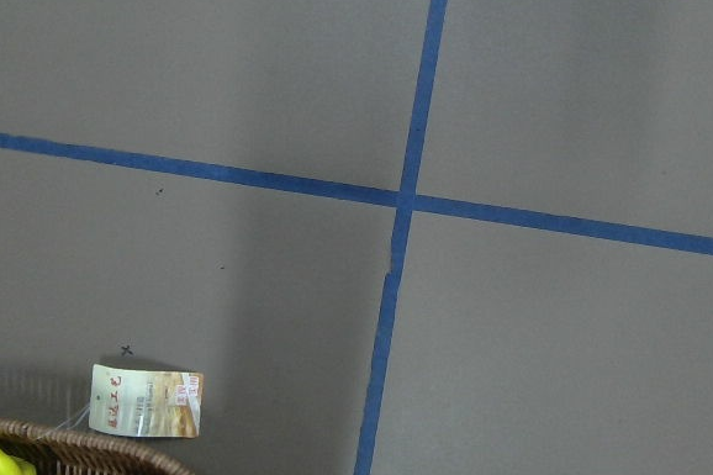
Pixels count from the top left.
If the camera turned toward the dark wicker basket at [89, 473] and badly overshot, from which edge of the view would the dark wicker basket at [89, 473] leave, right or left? right
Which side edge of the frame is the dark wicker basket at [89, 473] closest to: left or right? left
